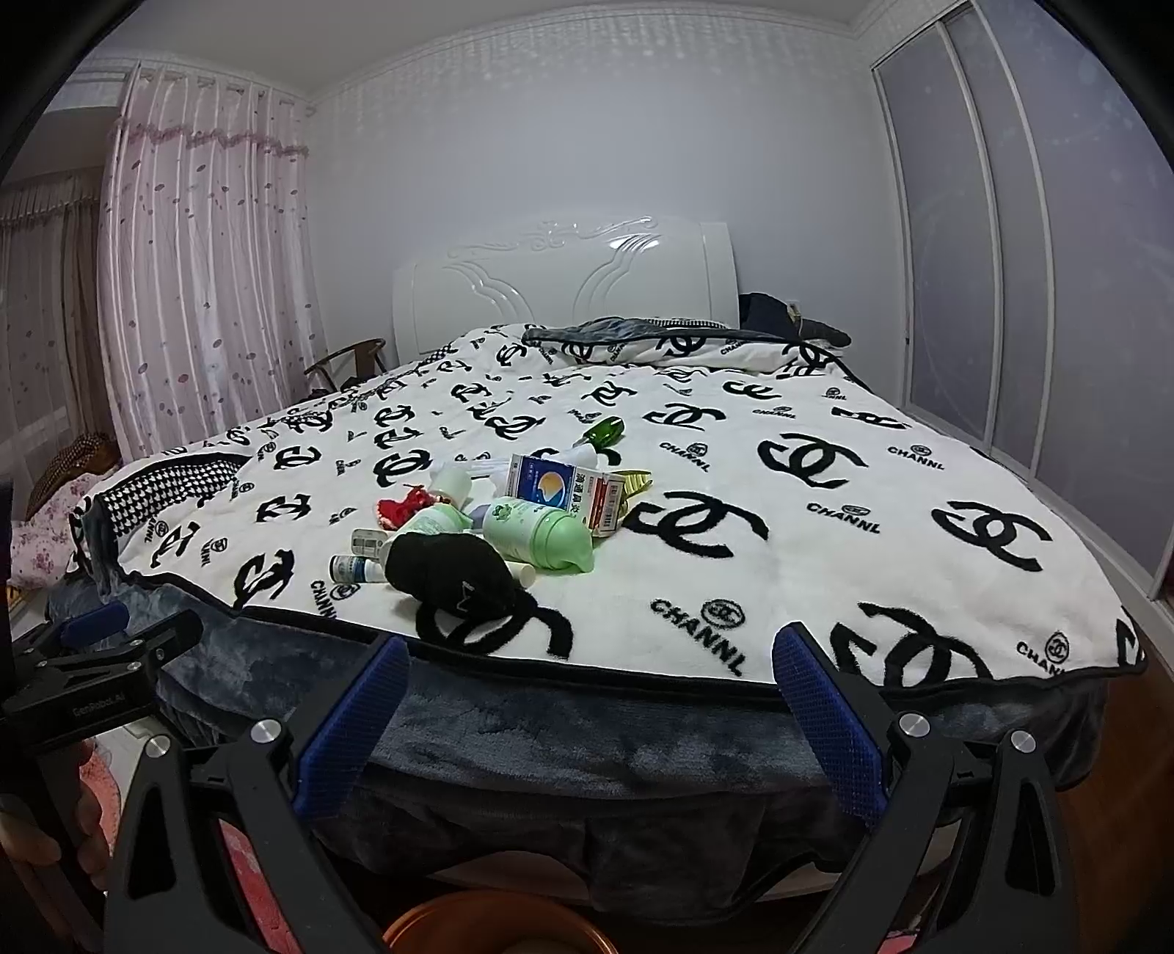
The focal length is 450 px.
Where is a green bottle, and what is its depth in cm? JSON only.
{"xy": [548, 538], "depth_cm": 33.1}
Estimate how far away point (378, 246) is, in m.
2.05
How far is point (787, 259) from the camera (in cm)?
192.7
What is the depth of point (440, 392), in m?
1.00
